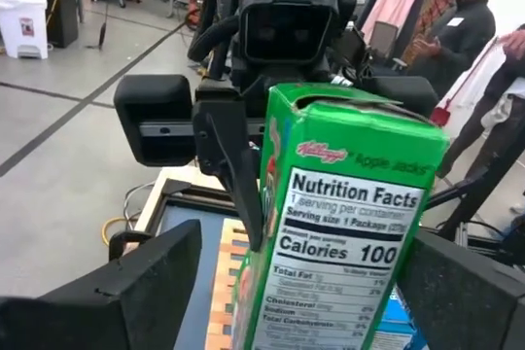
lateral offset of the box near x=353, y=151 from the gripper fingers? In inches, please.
0.5 in to the right
